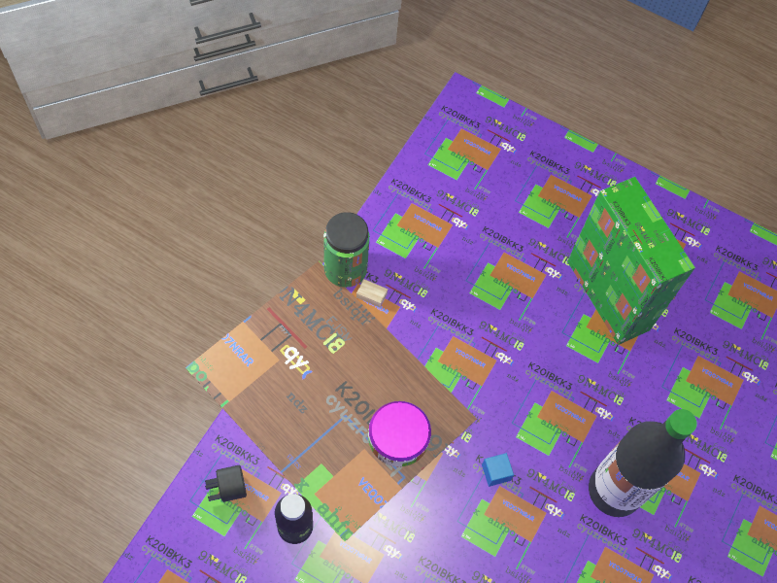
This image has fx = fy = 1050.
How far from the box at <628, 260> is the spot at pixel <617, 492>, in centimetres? 30 centimetres.
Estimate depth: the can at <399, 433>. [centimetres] 142 centimetres.
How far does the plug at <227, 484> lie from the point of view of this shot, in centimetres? 137 centimetres.
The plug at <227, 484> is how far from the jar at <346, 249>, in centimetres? 35 centimetres.
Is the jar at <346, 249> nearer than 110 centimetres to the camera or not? Nope.
